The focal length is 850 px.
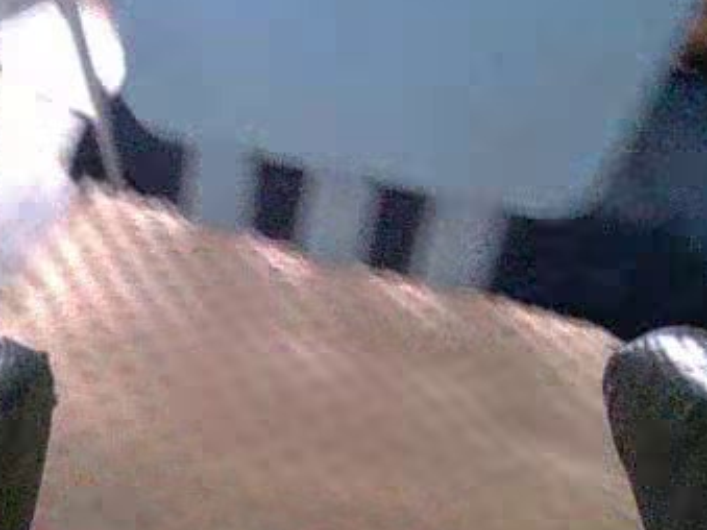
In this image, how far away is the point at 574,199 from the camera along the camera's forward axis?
581mm

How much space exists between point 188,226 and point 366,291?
139 mm

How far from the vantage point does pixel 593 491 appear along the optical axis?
1.581 ft

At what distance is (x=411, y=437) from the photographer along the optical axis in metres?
0.488

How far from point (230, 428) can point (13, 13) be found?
56.3 cm

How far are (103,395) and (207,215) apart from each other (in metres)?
0.195

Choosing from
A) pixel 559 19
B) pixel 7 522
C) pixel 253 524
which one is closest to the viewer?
pixel 7 522

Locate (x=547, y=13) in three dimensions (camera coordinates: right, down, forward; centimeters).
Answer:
(11.5, -15.0, 52.9)

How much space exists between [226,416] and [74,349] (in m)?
0.103

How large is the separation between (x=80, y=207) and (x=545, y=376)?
13.85 inches

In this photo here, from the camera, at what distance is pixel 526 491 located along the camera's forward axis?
47.4 cm

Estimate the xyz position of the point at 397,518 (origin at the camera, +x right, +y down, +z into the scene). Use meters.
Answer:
(0.023, 0.137, 0.452)

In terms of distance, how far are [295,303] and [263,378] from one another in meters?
0.077

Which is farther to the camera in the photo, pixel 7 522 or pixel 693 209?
pixel 693 209

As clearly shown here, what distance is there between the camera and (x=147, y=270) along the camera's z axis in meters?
0.561

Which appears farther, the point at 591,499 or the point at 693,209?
the point at 693,209

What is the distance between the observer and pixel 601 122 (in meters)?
0.554

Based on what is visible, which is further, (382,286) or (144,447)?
(382,286)

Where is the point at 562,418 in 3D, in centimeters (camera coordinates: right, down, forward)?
(12.6, 9.4, 52.2)

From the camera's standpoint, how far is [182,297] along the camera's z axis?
1.786 ft

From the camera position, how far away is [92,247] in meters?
0.573

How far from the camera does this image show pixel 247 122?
22.94 inches

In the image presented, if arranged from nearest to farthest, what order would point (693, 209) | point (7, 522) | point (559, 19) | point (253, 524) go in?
point (7, 522)
point (253, 524)
point (559, 19)
point (693, 209)
